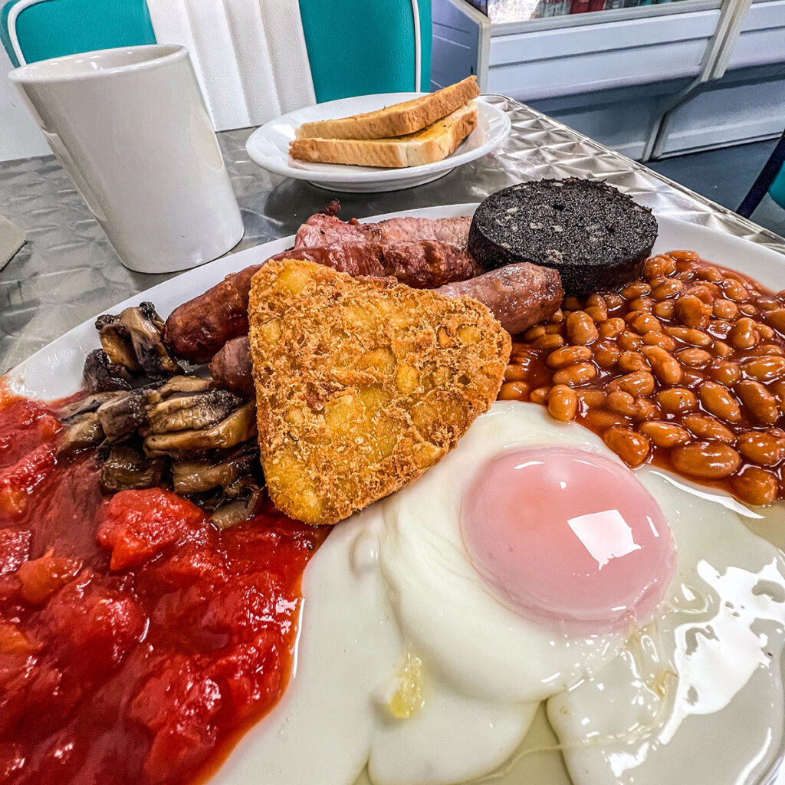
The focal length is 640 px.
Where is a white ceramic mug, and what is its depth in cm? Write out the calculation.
Location: (138, 152)
Opposite edges: (72, 56), (211, 258)
Span in the image = √((211 − 72)² + (258 − 56)²) = 245 px
Real span ≈ 10.3 cm
Depth = focal length × real span ÷ span in the image = 640 × 10.3 ÷ 245 = 26.9 cm
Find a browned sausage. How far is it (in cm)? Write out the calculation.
Location: (492, 290)
Opposite edges: (209, 369), (558, 281)
Span in the image = √((558 − 209)² + (369 − 281)²) = 360 px
Real span ≈ 13.6 cm
Depth = focal length × real span ÷ span in the image = 640 × 13.6 ÷ 360 = 24.2 cm
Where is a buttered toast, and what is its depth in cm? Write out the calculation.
Location: (392, 147)
Opposite edges: (293, 158), (472, 129)
Span in the image = √((472 − 293)² + (158 − 129)²) = 181 px
Real span ≈ 10.0 cm
Depth = focal length × real span ÷ span in the image = 640 × 10.0 ÷ 181 = 35.4 cm
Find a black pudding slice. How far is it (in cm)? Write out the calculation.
Location: (566, 232)
Opposite edges: (471, 221), (652, 241)
Span in the image = √((652 − 471)² + (241 − 221)²) = 182 px
Real span ≈ 7.7 cm
Depth = focal length × real span ÷ span in the image = 640 × 7.7 ÷ 182 = 27.1 cm
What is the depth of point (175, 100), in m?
0.26
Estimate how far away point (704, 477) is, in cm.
20.7
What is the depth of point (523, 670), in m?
0.18
